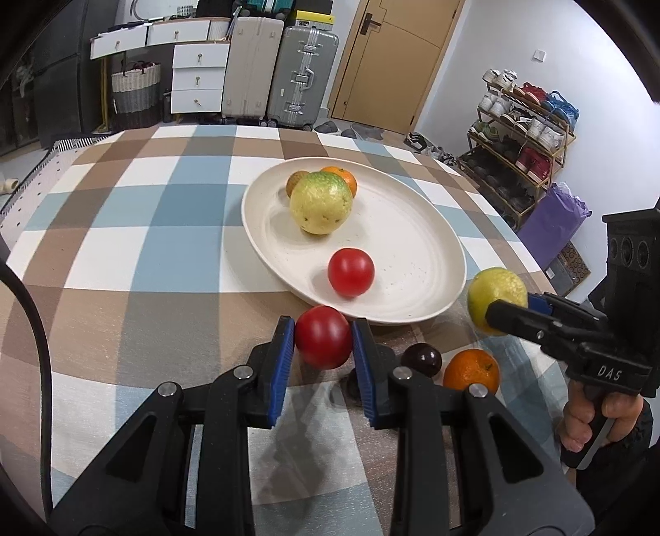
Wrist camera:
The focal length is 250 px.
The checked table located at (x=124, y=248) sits 14.3cm from the camera.
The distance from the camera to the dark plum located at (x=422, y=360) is 12.6cm.
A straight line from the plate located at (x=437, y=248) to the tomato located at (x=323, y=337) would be 16.5cm long.
